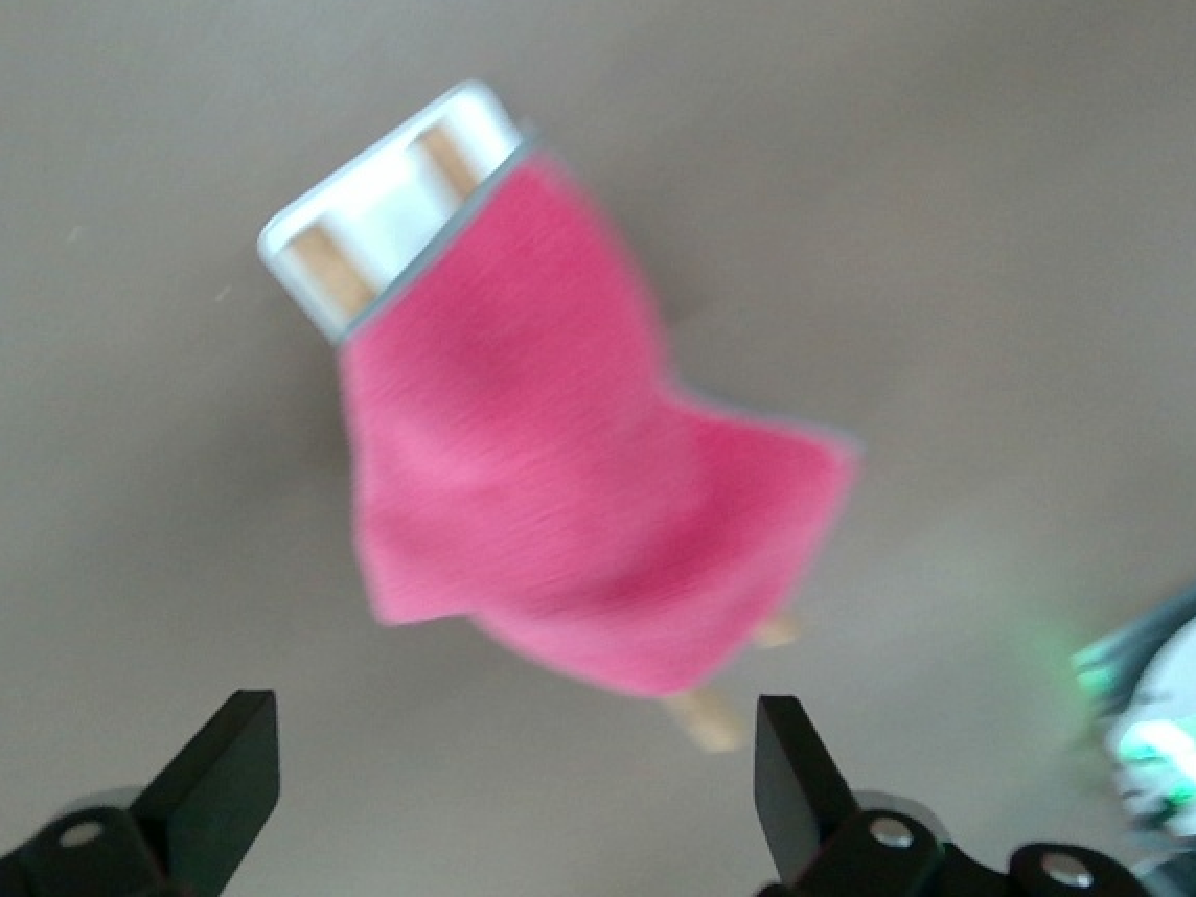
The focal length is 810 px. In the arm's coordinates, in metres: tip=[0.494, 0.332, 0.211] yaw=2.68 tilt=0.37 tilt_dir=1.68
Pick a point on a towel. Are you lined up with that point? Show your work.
Towel: pixel (555, 498)
Where the gripper would land: (473, 485)
Offset right in the image ≈ 0.025 m
Offset up in the image ≈ -0.005 m
Image right, in the arm's axes = (cos(yaw), sin(yaw)) = (cos(2.68), sin(2.68)) = (-0.895, 0.445)
Image up, in the arm's axes = (-sin(yaw), cos(yaw)) = (-0.445, -0.895)
Move = offset right × image right + offset up × image up = 0.025 × (-0.895, 0.445) + (-0.005) × (-0.445, -0.895) = (-0.020, 0.016) m
Goal = tip + move = (0.494, 0.332) + (-0.020, 0.016) = (0.474, 0.348) m
Length of the move = √((-0.020)² + 0.016²) = 0.026 m
Lined up (within 0.02 m)? 0.026 ≥ 0.02, so no
